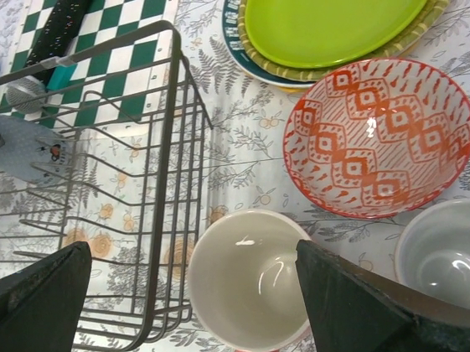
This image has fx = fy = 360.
- Which side of the image would the dish rack at (7,221) move toward on its way to the lime-green plate at (310,33), the left or the right? Return JSON.
- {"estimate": "right"}
- Which direction, right or left, gets the dish rack at (7,221) over to the mug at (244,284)? Return JSON.
- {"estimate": "right"}
- To put the red-patterned bowl at (379,129) where the dish rack at (7,221) is, should it go right or left in the photo? Return JSON.
- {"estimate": "left"}
- With respect to the camera, is the lime-green plate at (310,33) moved farther or closer when it's brought to the dish rack at (7,221)? Return JSON.
- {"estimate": "farther"}
- Toward the dish rack at (7,221), does the mug need to move up or down in the image? Return JSON.
- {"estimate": "up"}
